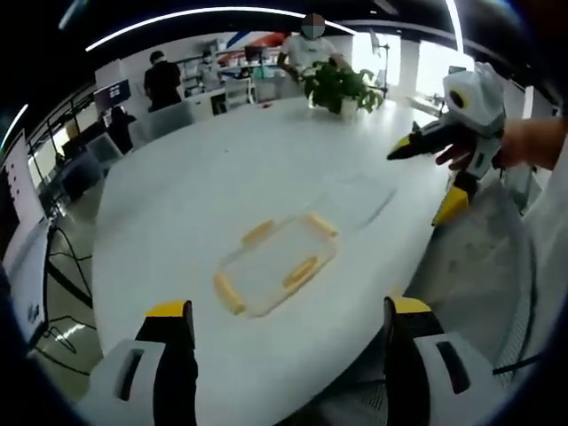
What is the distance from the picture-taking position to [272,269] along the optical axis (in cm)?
26.8

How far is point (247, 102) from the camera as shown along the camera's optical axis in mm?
2626

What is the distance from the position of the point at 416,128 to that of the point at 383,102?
3.314ft

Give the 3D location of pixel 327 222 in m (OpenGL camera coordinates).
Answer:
(0.069, -0.016, -0.331)

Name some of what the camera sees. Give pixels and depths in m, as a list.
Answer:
- desk (222, 177): 0.446 m
- container (274, 264): 0.274 m

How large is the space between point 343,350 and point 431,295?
0.159m

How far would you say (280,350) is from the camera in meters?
0.184

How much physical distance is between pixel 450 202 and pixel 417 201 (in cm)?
25.3

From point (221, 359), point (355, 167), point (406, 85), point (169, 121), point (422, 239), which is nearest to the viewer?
point (221, 359)

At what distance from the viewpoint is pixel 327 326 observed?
0.204 meters

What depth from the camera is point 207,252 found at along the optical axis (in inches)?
11.41

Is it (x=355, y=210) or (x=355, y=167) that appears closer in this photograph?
(x=355, y=210)

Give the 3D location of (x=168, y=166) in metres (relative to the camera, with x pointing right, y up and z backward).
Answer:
(-0.407, 0.158, -0.525)

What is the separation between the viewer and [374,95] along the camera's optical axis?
668 mm

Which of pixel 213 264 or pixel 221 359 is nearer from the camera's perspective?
pixel 221 359

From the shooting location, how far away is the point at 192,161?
53.4cm

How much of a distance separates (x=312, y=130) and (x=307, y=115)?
0.765 ft

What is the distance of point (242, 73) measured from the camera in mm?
3569
